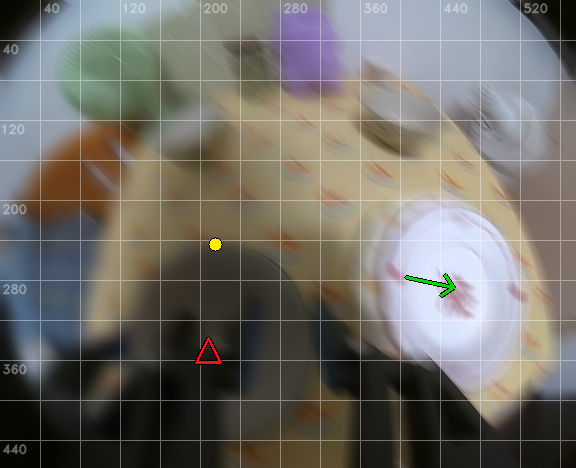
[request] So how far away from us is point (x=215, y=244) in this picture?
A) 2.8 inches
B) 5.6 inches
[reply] B) 5.6 inches
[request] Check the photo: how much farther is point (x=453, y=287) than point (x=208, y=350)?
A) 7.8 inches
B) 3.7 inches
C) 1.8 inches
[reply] B) 3.7 inches
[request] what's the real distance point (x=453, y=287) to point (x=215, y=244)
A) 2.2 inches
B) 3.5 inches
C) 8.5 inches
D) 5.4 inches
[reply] C) 8.5 inches
